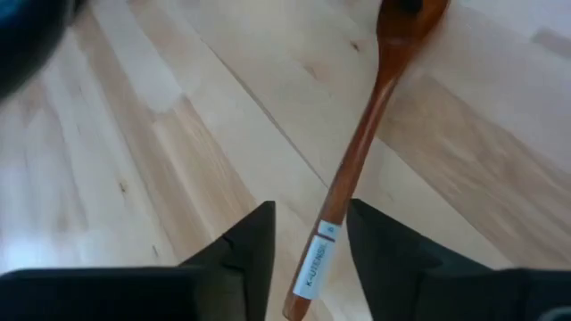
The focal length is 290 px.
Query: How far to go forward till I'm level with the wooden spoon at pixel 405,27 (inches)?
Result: about 3.7in
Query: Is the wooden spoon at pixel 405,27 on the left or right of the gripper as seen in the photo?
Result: right
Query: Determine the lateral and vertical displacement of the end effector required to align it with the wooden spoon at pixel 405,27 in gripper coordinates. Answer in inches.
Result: 2.4in right and 2.9in up
